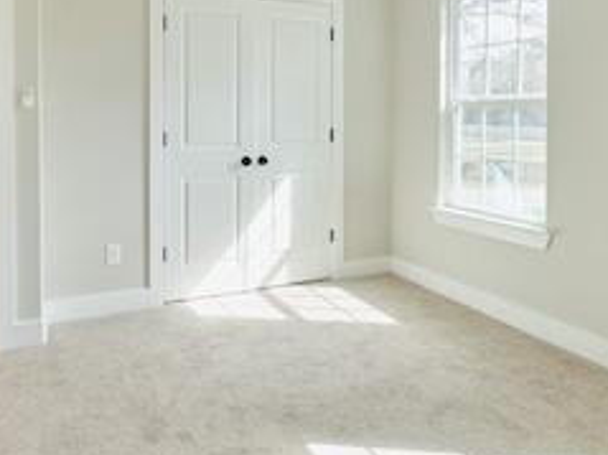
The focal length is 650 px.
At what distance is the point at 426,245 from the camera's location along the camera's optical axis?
185 inches

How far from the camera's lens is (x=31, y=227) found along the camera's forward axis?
11.5 ft

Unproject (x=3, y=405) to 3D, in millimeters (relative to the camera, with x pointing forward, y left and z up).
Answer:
(2942, 1277, -722)

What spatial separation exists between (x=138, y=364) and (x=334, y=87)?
7.75 feet

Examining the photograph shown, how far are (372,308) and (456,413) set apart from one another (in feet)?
4.64

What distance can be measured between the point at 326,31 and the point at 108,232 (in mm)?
2038

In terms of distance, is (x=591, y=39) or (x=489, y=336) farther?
(x=489, y=336)

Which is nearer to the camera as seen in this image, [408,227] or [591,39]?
[591,39]

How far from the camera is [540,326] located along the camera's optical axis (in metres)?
3.74

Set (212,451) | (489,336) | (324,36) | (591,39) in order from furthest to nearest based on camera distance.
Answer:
(324,36) > (489,336) > (591,39) > (212,451)

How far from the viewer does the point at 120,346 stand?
142 inches

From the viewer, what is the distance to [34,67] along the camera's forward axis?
335 centimetres

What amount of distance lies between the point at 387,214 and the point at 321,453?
2.74 m

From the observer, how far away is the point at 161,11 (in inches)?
155

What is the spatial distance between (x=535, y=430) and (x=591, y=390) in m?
0.53

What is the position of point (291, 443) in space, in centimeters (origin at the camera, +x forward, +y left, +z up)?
(265, 5, -78)

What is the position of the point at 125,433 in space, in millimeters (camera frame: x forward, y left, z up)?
(2712, 694, -767)

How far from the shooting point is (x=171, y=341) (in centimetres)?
368

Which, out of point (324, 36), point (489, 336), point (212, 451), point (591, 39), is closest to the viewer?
point (212, 451)

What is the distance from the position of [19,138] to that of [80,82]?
0.60m

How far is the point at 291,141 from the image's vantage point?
15.0ft

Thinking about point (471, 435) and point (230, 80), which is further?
point (230, 80)

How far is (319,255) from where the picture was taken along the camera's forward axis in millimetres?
4868
